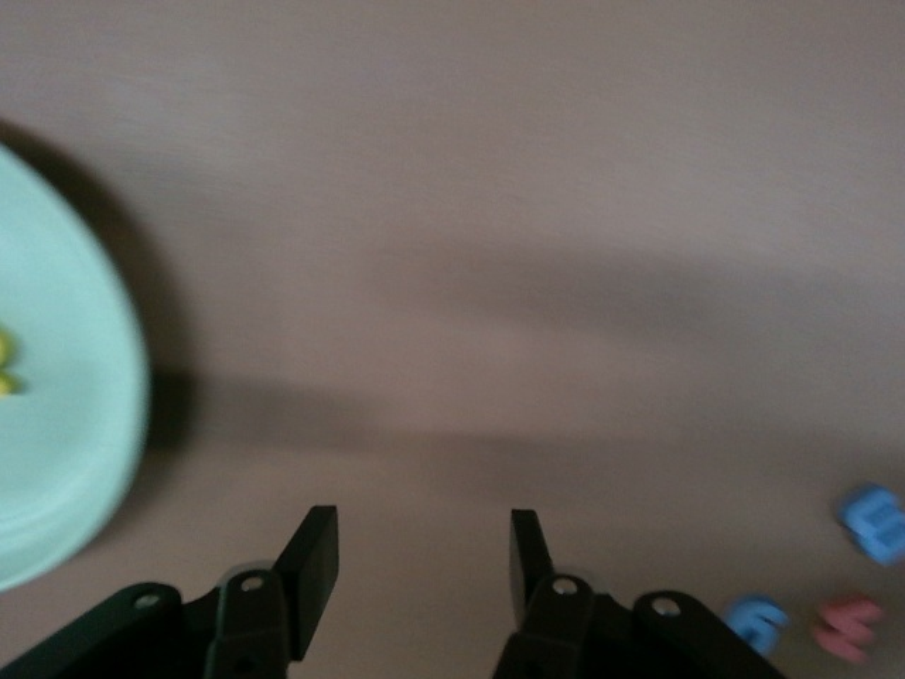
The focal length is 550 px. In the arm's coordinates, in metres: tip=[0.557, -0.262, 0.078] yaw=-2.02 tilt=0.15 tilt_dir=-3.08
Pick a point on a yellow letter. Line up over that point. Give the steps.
Yellow letter: pixel (7, 362)
Going straight down, the gripper lands at: (419, 443)
Error right in the picture: about -0.164 m
Error up in the picture: about 0.046 m
Picture right, in the arm's axes = (cos(yaw), sin(yaw)) = (cos(-2.02), sin(-2.02)) = (-0.434, -0.901)
Picture up, in the arm's axes = (-sin(yaw), cos(yaw)) = (0.901, -0.434)
Move = error right * picture right + error up * picture up = -0.164 * (-0.434, -0.901) + 0.046 * (0.901, -0.434) = (0.113, 0.128) m
New position = tip + move = (0.557, -0.262) + (0.113, 0.128) = (0.670, -0.134) m
Length of the move = sqrt(0.113^2 + 0.128^2) = 0.171 m
Lined up before moving (within 0.02 m)? 0.171 >= 0.02, so no
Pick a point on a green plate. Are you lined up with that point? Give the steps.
Green plate: pixel (55, 440)
Going straight down, the gripper lands at: (419, 443)
Error right in the picture: about -0.150 m
Error up in the picture: about 0.012 m
Picture right, in the arm's axes = (cos(yaw), sin(yaw)) = (cos(-2.02), sin(-2.02)) = (-0.434, -0.901)
Picture up, in the arm's axes = (-sin(yaw), cos(yaw)) = (0.901, -0.434)
Move = error right * picture right + error up * picture up = -0.150 * (-0.434, -0.901) + 0.012 * (0.901, -0.434) = (0.076, 0.130) m
New position = tip + move = (0.557, -0.262) + (0.076, 0.130) = (0.633, -0.132) m
Length of the move = sqrt(0.076^2 + 0.130^2) = 0.151 m
Lined up (within 0.02 m)? 0.151 >= 0.02, so no
